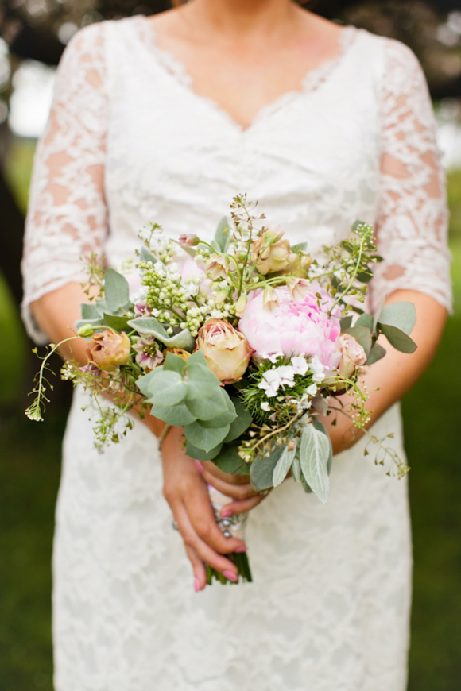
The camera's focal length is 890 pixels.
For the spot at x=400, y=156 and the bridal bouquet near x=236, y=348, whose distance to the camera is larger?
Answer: the spot at x=400, y=156
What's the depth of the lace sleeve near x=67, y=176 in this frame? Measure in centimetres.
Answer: 109.5 centimetres
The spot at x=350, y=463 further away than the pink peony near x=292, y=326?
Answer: yes
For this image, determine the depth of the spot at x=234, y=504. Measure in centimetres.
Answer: 95.7 centimetres
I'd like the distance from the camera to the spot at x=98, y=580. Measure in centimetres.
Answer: 114.0 centimetres
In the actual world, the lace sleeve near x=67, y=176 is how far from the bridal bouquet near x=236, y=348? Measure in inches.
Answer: 16.3 inches
